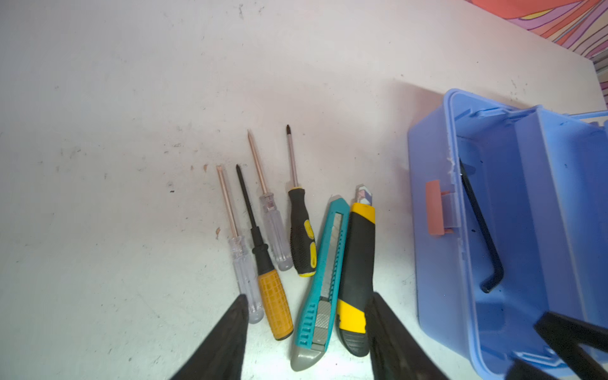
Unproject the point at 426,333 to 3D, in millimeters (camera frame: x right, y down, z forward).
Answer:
(135, 154, 238)

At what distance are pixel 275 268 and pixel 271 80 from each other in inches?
8.13

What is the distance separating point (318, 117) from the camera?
27.1 cm

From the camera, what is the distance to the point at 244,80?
254mm

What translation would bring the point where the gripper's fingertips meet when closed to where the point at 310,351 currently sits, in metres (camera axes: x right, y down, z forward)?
(0.005, 0.092, 0.103)

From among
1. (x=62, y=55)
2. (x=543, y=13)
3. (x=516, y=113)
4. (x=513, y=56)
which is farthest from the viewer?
(x=543, y=13)

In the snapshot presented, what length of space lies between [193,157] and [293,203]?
0.370 ft

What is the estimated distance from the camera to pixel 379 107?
30.2 centimetres

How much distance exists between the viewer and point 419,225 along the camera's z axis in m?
0.259

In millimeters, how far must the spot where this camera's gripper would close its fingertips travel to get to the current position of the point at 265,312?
121

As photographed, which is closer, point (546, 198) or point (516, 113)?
point (546, 198)

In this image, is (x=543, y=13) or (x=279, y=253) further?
(x=543, y=13)

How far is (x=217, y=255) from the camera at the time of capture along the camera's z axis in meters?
0.205

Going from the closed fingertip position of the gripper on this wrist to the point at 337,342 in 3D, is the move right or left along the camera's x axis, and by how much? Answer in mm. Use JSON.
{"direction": "right", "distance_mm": 32}

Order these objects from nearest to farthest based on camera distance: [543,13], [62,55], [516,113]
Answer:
[62,55]
[516,113]
[543,13]

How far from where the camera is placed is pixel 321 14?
31.1cm

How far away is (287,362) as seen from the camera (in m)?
0.203

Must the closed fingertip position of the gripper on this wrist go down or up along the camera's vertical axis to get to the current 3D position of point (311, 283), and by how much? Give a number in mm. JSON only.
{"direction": "down", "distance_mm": 44}

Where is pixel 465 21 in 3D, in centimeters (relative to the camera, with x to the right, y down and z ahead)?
(30.6, -29.8, 40.8)

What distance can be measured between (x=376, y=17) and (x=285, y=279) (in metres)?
0.390

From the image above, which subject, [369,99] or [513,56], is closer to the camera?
[369,99]

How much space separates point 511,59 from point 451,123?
1.188 ft

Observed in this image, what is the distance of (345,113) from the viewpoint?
0.929 feet

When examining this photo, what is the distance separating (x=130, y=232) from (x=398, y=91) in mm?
366

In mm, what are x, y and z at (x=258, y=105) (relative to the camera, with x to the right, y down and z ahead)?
(-56, -90, 252)

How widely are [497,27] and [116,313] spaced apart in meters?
0.734
